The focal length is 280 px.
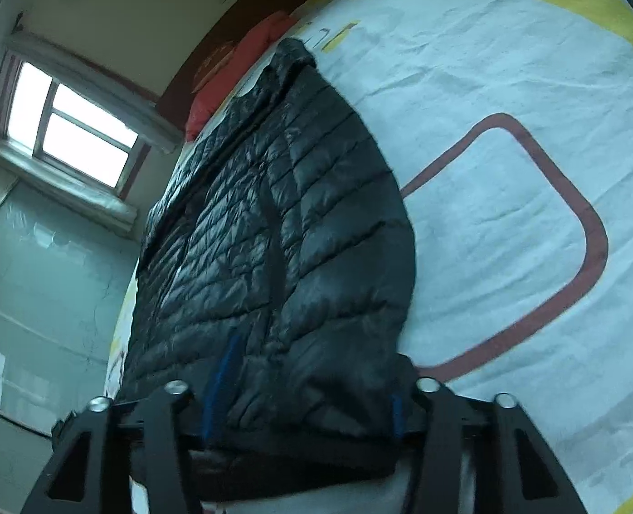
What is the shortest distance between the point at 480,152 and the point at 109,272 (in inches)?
103.59

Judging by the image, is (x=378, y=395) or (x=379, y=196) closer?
(x=378, y=395)

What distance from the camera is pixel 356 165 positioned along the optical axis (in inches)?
5.78

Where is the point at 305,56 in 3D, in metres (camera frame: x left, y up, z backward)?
(0.009, 0.244, -0.278)

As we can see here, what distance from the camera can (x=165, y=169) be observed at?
1.944m

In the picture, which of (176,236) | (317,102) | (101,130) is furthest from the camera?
(101,130)

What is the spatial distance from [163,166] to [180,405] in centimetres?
232.9

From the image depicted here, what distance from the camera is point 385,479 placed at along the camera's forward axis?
8.1 cm

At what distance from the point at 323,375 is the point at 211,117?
1390mm

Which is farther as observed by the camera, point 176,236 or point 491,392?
point 176,236

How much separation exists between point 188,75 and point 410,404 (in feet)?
6.690

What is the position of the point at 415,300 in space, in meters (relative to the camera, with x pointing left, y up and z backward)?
(-0.042, -0.018, -0.112)

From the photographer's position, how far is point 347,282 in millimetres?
111

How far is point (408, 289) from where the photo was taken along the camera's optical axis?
4.14 inches

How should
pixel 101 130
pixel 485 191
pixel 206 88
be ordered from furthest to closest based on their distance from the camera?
pixel 101 130 > pixel 206 88 > pixel 485 191

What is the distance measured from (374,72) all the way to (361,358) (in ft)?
0.820

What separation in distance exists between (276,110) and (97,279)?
2.381 m

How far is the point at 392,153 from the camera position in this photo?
15.9 centimetres

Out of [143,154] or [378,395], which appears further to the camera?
[143,154]

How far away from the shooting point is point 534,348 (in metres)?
0.068

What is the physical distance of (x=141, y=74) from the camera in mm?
1377

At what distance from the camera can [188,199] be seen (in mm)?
389

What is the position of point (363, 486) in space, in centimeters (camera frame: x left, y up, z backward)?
(-2.1, -9.2, -8.4)
